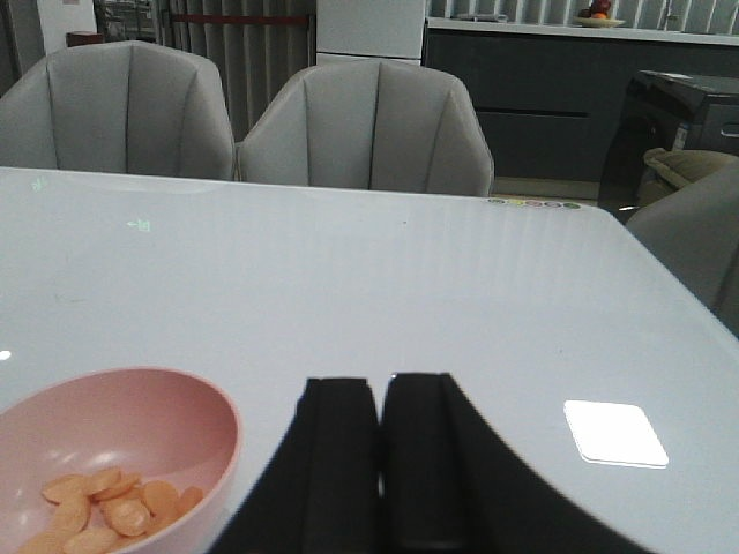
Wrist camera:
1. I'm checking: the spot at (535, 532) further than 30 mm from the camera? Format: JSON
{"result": true}
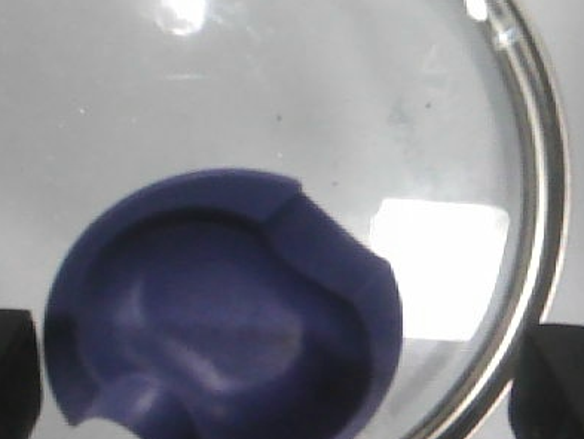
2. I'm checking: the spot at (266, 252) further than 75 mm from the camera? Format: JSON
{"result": true}
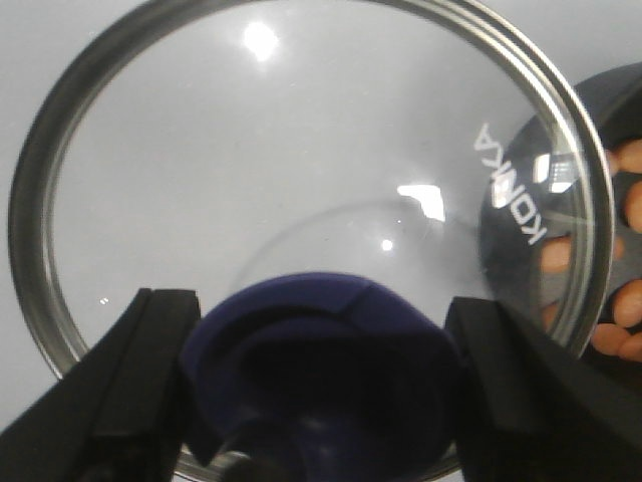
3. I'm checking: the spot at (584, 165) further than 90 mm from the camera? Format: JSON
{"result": true}
